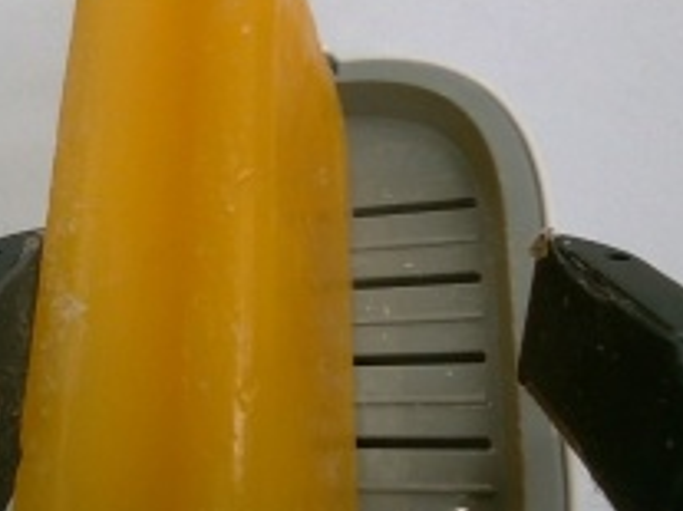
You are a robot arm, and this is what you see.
**Question:** How far does the surface at (664, 232) lie from the point of view of this shot? Use inches.
**Answer:** 8.9

**Question:** The orange soap bar at (193, 331) and the slotted grey soap dish at (447, 380): distance? Use inches.
**Answer:** 3.1

**Question:** From this vantage point, how far off is the surface at (598, 156)? Use inches.
**Answer:** 9.1

